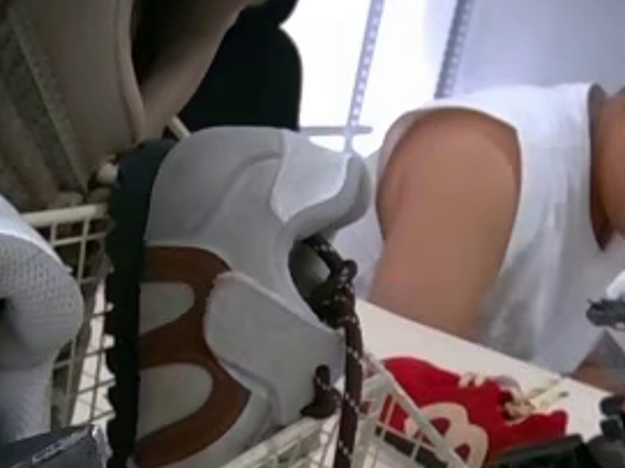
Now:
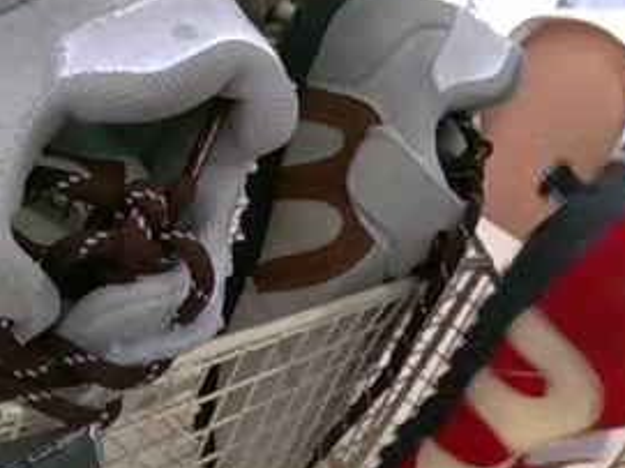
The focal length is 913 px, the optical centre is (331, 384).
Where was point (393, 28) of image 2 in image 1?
[221, 168]
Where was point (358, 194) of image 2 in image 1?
[221, 348]
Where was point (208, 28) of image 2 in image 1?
out of view
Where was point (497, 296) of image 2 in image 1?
moved
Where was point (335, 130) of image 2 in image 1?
[183, 285]
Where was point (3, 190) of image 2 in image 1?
out of view
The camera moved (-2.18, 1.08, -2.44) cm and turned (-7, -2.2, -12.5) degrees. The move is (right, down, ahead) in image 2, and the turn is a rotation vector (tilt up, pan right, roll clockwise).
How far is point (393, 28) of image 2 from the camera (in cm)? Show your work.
Same point in image 1: (221, 168)
Lens distortion: small
Without the rotation = (221, 168) rotated by (7, 2.2, 12.5) degrees = (316, 32)
Shift in x = 316 - 393 = -77 px
Pixels from centre = 316 - 331 = -15 px
Depth = (focal length × move right - pixels from centre × move ahead) / shift = (913 × (-2.18) - (-15) × (-2.44)) / (-77) = (-1990.34 - 36.6) / (-77) = -2026.94 / (-77) = 26.3 cm
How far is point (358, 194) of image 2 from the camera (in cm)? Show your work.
Same point in image 1: (221, 348)
Lens distortion: small
Without the rotation = (221, 348) rotated by (7, 2.2, 12.5) degrees = (278, 217)
Shift in x = 278 - 358 = -80 px
Pixels from centre = 278 - 331 = -53 px
Depth = (focal length × move right - pixels from centre × move ahead) / shift = (913 × (-2.18) - (-53) × (-2.44)) / (-80) = (-1990.34 - 129.32) / (-80) = -2119.66 / (-80) = 26.5 cm
